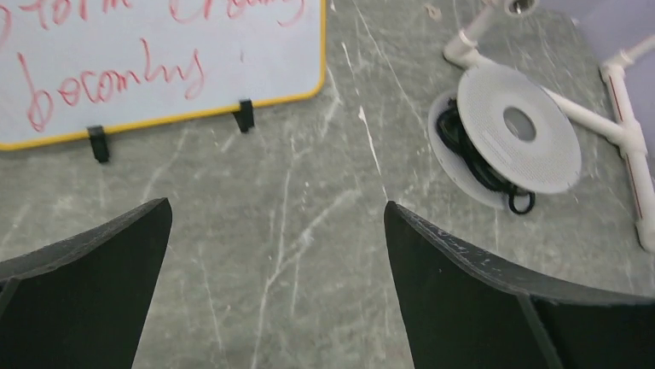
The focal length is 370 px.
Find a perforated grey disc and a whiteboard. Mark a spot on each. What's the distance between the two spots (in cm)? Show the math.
Perforated grey disc: pixel (520, 131), depth ≈ 49.3 cm
Whiteboard: pixel (121, 44), depth ≈ 33.4 cm
Offset across the image ≈ 46.8 cm
Depth offset = 49.3 − 33.4 = 15.9 cm
Straight-line distance = √(offset across the image² + depth offset²) = √(46.8² + 15.9²) = 49.4 cm
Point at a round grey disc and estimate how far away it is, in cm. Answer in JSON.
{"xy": [452, 163], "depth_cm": 50.5}
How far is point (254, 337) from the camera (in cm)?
33.9
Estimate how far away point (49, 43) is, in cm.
30.8
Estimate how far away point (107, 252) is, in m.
0.099
